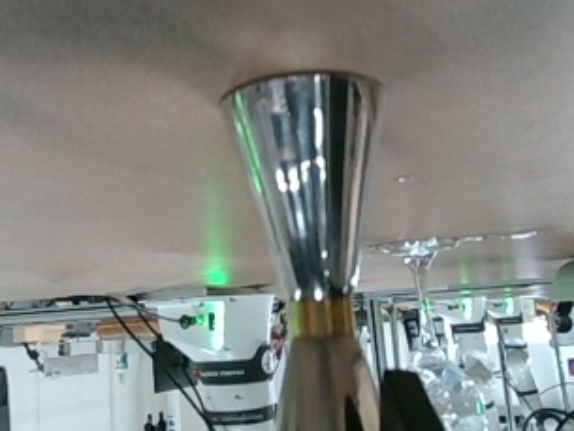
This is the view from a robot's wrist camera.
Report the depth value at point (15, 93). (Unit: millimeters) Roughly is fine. 155 millimetres
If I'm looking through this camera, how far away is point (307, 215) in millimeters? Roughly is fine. 166 millimetres
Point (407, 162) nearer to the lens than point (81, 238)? yep
